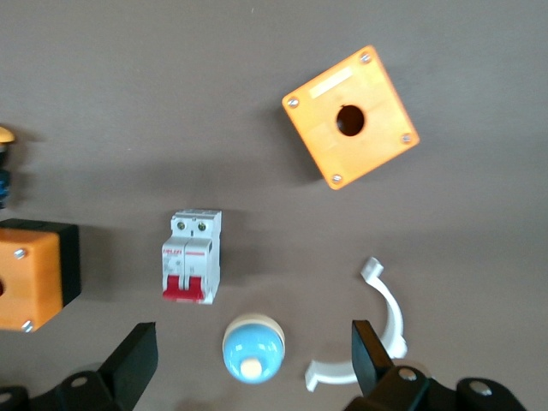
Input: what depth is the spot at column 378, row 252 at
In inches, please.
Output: around 12.7 in
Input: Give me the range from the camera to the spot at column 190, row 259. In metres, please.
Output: around 0.263 m
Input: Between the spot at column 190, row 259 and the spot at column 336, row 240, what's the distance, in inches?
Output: around 5.5 in
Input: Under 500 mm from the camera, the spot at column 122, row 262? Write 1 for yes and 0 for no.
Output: 1
